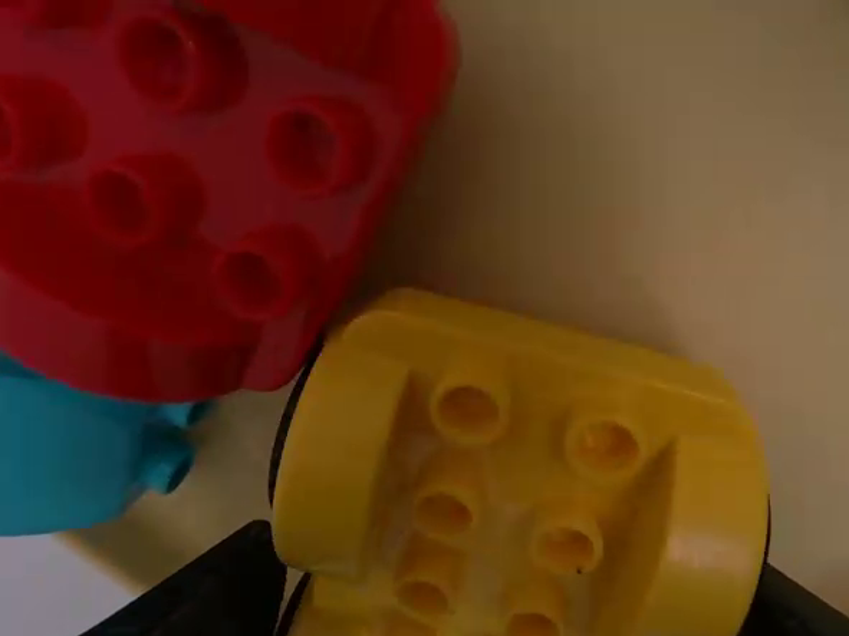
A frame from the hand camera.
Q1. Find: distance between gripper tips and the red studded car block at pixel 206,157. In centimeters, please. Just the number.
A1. 7.1

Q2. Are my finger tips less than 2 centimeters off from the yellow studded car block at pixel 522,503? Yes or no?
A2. no

